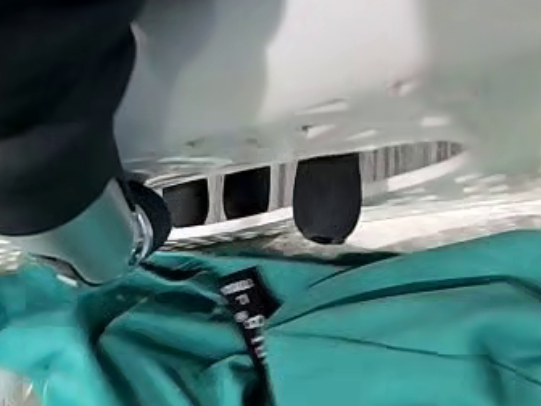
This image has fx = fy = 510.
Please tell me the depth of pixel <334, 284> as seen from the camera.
18.4 cm.

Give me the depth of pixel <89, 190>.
7.2 cm.

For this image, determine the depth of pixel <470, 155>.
12.1 cm.

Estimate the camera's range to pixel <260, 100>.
7.7 cm.

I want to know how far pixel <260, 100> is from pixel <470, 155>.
6.4 cm.

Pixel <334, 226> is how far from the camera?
11.9 cm.

